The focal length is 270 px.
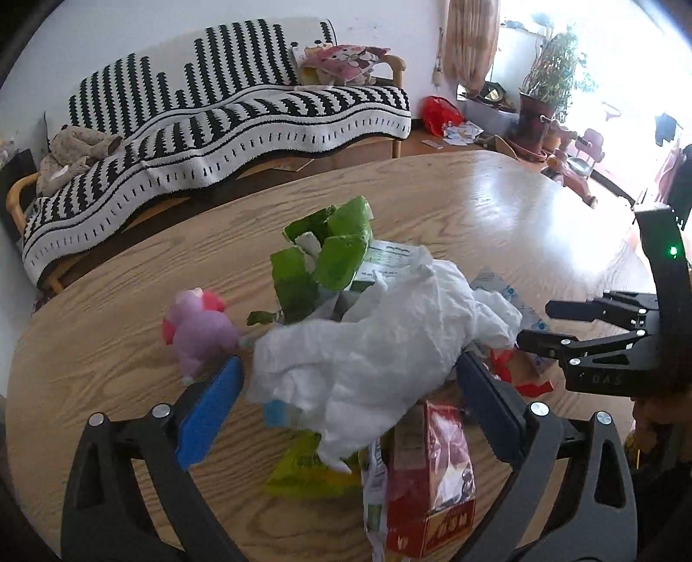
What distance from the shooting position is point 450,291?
9.9 cm

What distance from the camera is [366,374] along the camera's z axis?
91 mm

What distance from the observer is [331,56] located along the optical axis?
2.851ft

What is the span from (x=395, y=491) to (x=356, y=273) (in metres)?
0.112

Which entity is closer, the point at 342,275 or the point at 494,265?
the point at 342,275

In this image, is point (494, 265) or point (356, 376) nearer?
point (356, 376)

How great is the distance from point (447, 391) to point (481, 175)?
41.1 centimetres

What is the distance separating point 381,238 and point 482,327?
19.7cm

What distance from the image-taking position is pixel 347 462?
10.9cm

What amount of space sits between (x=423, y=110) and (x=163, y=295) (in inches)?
91.00

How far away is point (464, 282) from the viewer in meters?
0.106

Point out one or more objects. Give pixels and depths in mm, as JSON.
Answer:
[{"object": "crumpled white plastic bag", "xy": [381, 341], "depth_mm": 94}, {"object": "torn green wrapper", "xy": [325, 255], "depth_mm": 114}]

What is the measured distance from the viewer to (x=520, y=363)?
18.3cm

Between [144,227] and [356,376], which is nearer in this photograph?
[356,376]

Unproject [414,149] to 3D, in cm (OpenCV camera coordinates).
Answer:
(46.0, -88.8, 160.8)

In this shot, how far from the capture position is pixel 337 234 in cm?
12.1

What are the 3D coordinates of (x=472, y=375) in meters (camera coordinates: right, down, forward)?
(0.049, 0.036, 0.090)

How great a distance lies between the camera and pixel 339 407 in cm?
8.8
